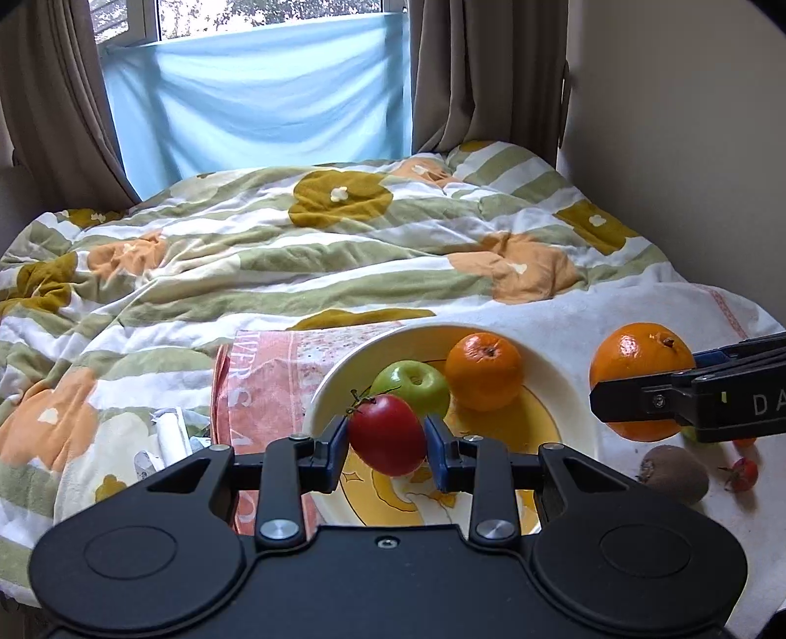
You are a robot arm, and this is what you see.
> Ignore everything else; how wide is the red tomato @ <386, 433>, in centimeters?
roughly 2.7 cm
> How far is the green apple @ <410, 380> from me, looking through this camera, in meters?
Close to 0.233 m.
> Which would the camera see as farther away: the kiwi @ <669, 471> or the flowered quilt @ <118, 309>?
That would be the flowered quilt.
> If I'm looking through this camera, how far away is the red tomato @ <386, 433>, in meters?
Its depth is about 0.135 m.
